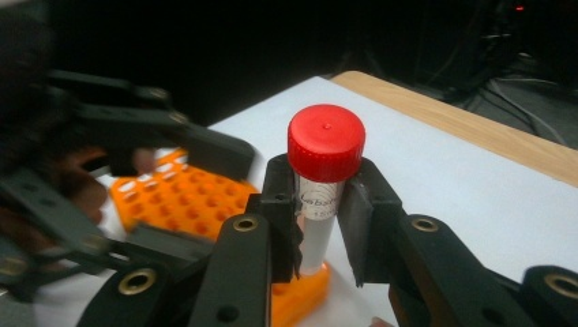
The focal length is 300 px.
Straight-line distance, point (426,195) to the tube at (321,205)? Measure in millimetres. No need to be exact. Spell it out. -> Two hundred eighty millimetres
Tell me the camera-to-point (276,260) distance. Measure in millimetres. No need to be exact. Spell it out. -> Seventy-five millimetres
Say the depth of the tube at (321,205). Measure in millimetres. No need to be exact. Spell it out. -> Eighty-nine millimetres
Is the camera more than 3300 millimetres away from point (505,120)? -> No
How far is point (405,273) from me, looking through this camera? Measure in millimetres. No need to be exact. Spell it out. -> Sixty-nine millimetres
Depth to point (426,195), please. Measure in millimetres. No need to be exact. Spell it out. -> Three hundred twenty-nine millimetres
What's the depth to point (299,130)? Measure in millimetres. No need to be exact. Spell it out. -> Seventy-six millimetres
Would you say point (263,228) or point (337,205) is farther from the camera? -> Point (337,205)
